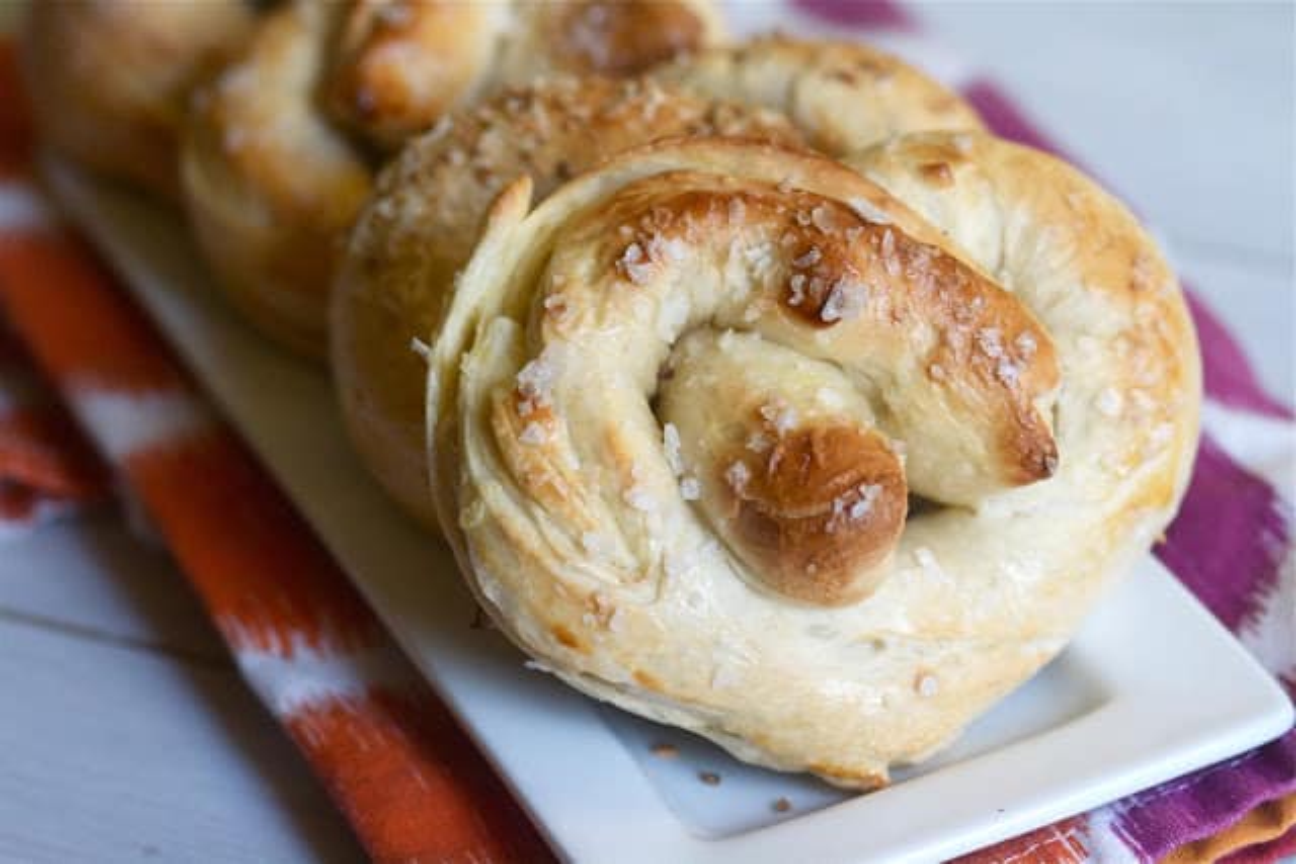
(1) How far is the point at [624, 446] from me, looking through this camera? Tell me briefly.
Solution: Somewhere near 0.358 metres.
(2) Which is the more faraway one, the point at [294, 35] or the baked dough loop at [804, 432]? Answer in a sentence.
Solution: That's the point at [294, 35].
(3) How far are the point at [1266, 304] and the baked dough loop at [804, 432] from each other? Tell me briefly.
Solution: Straight line: 0.198 metres.
